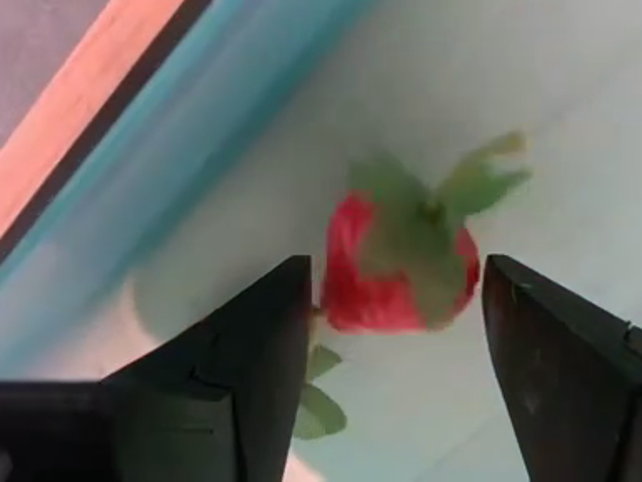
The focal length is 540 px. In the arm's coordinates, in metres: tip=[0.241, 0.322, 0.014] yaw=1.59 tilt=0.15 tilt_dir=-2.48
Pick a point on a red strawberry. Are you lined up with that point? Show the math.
Red strawberry: at (404, 257)
Going straight down, the gripper lands at: (402, 261)
Error right in the picture ≈ 0.001 m
Error up in the picture ≈ 0.000 m
Picture right, in the arm's axes = (cos(yaw), sin(yaw)) = (cos(1.59), sin(1.59)) = (-0.019, 1.000)
Picture up, in the arm's axes = (-sin(yaw), cos(yaw)) = (-1.000, -0.019)
Move = error right · picture right + error up · picture up = 0.001 · (-0.019, 1.000) + 0.000 · (-1.000, -0.019) = (0.000, 0.001) m
New position = tip + move = (0.241, 0.322) + (0.000, 0.001) = (0.241, 0.323) m
Length of the move = √(0.000² + 0.001²) = 0.001 m
Lined up (within 0.02 m)? 0.001 < 0.02, so yes
